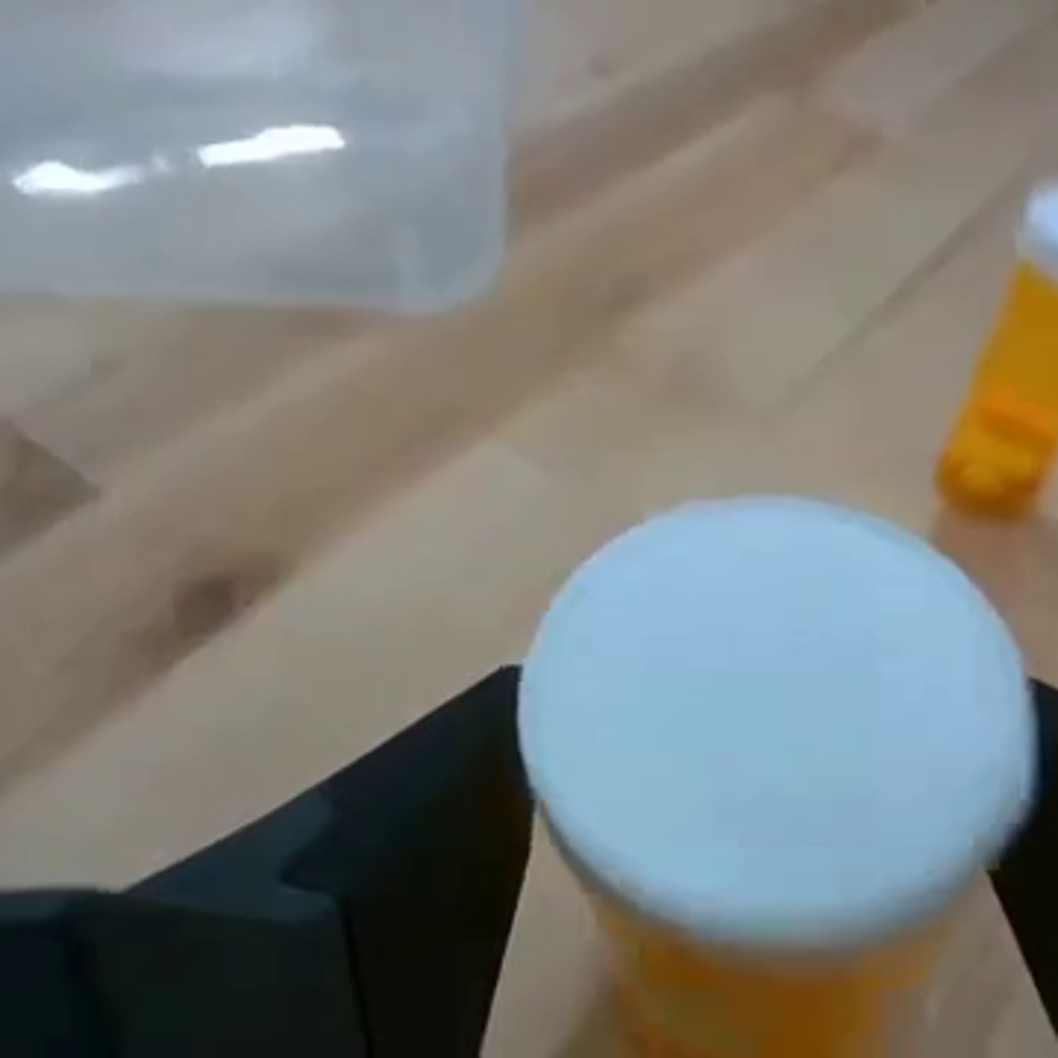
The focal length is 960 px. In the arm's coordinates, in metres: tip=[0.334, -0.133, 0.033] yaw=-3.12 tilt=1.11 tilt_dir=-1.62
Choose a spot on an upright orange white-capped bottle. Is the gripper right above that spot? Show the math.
Upright orange white-capped bottle: pixel (777, 771)
Spot straight below the gripper: (740, 704)
Gap right in the picture ≈ -0.002 m
Gap up in the picture ≈ -0.021 m
Picture right, in the arm's axes = (cos(yaw), sin(yaw)) = (cos(-3.12), sin(-3.12)) = (-1.000, -0.022)
Picture up, in the arm's axes = (-sin(yaw), cos(yaw)) = (0.022, -1.000)
Move = gap right × picture right + gap up × picture up = -0.002 × (-1.000, -0.022) + (-0.021) × (0.022, -1.000) = (0.002, 0.021) m
Target = tip + move = (0.334, -0.133) + (0.002, 0.021) = (0.336, -0.112) m
Length of the move = √(0.002² + 0.021²) = 0.021 m
Lined up (within 0.02 m)? 0.021 ≥ 0.02, so no
